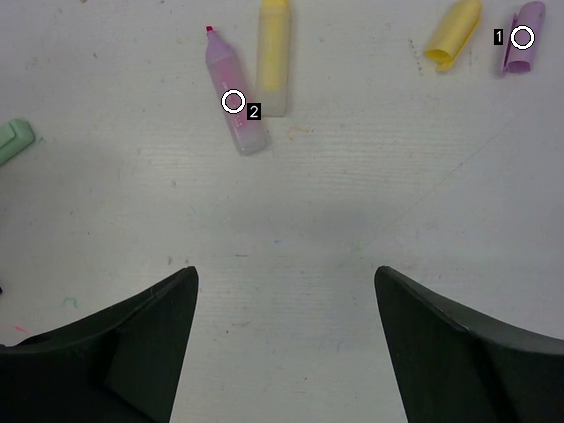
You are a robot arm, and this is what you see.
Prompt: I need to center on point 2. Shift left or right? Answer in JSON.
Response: {"value": "left"}

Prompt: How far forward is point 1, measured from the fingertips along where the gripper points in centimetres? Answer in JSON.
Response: {"value_cm": 15.2}

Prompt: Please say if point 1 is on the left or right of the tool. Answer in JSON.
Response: {"value": "right"}

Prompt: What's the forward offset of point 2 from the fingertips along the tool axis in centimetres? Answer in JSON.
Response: {"value_cm": 15.2}

